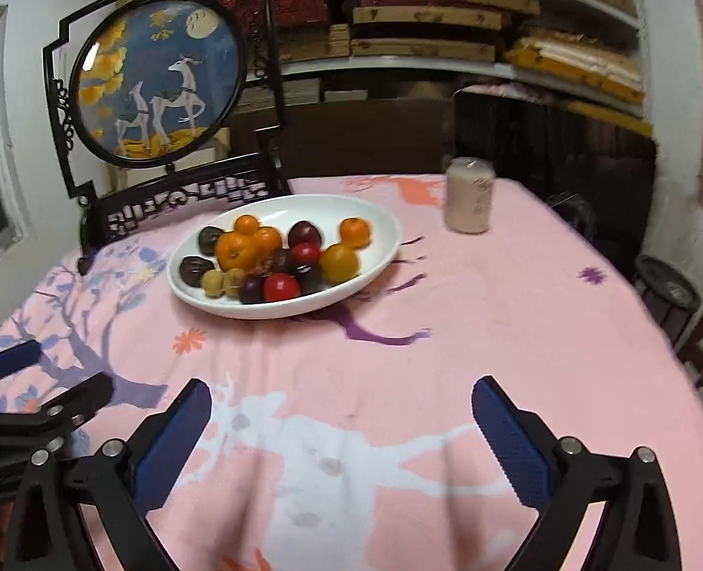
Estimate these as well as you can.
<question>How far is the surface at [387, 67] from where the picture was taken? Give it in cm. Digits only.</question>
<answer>93.8</answer>
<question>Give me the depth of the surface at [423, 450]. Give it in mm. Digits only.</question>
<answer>164</answer>
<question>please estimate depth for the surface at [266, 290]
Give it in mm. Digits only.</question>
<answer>256</answer>
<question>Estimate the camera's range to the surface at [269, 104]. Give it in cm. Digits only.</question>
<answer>107.9</answer>
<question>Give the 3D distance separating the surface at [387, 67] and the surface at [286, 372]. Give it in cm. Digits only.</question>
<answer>113.8</answer>
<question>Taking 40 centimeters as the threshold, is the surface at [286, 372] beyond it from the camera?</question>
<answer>Nope</answer>
